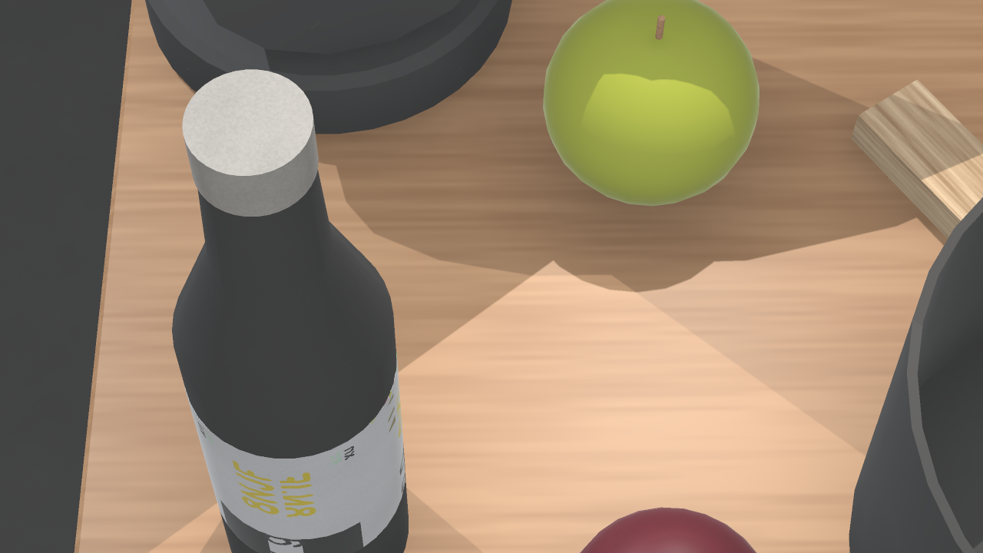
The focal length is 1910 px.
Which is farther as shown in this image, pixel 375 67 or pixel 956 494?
pixel 375 67

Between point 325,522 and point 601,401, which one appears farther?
point 601,401

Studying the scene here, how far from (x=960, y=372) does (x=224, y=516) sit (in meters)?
0.260

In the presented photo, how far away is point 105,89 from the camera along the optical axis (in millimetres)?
1675

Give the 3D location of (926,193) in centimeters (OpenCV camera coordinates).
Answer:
(15.8, -3.0, 69.2)

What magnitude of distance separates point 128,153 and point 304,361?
0.813ft

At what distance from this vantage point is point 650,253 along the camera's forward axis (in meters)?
0.691

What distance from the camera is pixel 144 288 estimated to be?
26.86 inches

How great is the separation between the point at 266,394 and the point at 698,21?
24.1 cm

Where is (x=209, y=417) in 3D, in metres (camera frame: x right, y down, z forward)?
(-0.076, 0.038, 0.517)

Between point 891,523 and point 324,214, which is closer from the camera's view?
point 324,214

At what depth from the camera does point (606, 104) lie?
650 mm

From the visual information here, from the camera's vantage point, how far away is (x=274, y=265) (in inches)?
18.23

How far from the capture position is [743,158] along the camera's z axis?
71.3cm

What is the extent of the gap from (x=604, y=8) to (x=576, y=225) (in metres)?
0.081

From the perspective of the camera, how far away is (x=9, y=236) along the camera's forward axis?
5.235ft

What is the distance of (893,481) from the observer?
555 millimetres
